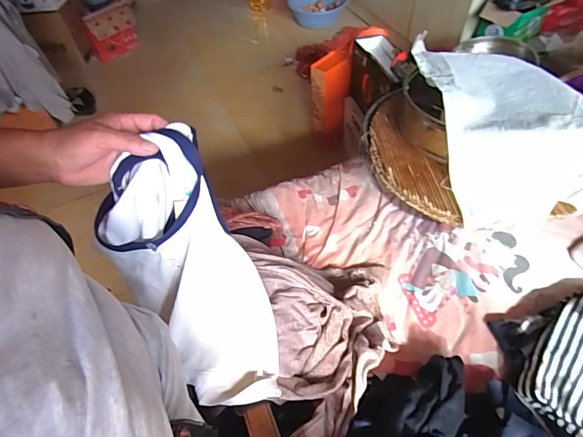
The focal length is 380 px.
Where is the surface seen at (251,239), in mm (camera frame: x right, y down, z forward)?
(-84, 44, 801)

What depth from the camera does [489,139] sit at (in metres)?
0.763

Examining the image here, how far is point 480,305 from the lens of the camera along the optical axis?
0.837 metres

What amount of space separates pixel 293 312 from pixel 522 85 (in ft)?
2.378

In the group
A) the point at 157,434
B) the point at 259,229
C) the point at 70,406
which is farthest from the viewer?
the point at 259,229

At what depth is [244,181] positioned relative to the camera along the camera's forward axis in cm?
186.0

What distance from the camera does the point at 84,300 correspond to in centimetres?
28.9

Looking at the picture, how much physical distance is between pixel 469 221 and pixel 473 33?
158.7 cm

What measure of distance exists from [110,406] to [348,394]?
506mm

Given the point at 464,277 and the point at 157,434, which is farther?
the point at 464,277

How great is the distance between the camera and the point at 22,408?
0.200 meters

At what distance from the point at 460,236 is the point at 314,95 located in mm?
1092

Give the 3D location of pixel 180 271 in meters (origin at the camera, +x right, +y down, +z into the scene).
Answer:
(-0.158, 0.075, 0.538)

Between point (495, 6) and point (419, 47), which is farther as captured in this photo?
point (495, 6)

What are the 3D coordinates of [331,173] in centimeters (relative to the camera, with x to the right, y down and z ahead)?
(11.7, -13.3, 114.2)

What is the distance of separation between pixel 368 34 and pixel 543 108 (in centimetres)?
106.9

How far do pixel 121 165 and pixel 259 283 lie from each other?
11.19 inches

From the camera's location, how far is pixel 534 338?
747mm

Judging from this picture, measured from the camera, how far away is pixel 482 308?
835 millimetres

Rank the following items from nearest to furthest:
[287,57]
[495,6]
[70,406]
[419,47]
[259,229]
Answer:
[70,406]
[259,229]
[419,47]
[495,6]
[287,57]

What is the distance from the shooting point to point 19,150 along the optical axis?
1.257 ft

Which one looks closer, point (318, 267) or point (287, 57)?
point (318, 267)

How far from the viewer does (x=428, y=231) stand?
37.87 inches
